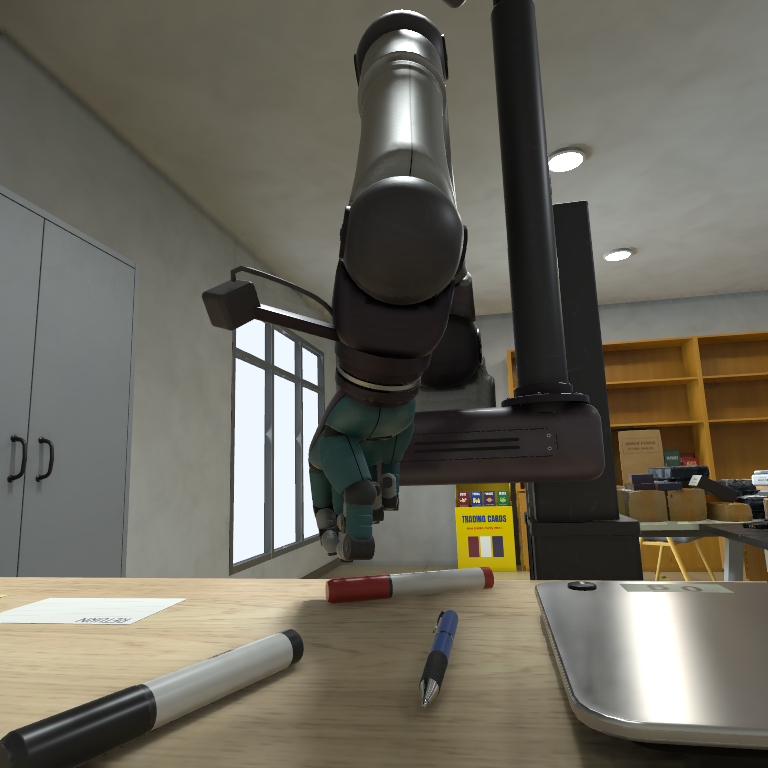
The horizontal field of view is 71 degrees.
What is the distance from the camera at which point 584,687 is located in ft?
0.630

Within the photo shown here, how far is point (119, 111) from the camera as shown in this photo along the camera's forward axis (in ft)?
8.327

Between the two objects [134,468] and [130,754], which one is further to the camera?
[134,468]

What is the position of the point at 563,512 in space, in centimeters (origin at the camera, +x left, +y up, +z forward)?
(-21.1, -15.1, 63.2)

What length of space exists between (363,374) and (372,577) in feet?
0.558

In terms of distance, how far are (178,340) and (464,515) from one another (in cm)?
340.9

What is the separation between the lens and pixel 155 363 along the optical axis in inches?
114.02

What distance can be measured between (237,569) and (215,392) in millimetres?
1210

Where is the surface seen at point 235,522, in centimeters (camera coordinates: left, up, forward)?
(104.4, -97.4, 378.5)

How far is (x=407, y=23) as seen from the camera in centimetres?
53.0

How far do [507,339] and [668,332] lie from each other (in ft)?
5.386

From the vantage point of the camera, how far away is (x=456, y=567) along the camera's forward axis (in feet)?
18.228

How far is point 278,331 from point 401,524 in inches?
100.20

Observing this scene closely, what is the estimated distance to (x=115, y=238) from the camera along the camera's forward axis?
2644 mm

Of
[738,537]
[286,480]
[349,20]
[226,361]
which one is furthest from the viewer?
[286,480]

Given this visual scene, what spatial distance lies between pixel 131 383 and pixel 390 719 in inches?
78.97

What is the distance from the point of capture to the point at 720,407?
5.404 m

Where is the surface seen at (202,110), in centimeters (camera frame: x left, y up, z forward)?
(85.9, 129.5, 255.0)

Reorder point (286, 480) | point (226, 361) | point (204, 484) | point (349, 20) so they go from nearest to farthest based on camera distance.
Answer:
point (349, 20) → point (204, 484) → point (226, 361) → point (286, 480)

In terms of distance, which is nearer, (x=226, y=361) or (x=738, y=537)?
(x=738, y=537)

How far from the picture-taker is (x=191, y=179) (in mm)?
3132

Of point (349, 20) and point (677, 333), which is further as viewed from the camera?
point (677, 333)

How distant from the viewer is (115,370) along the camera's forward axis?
74.90 inches
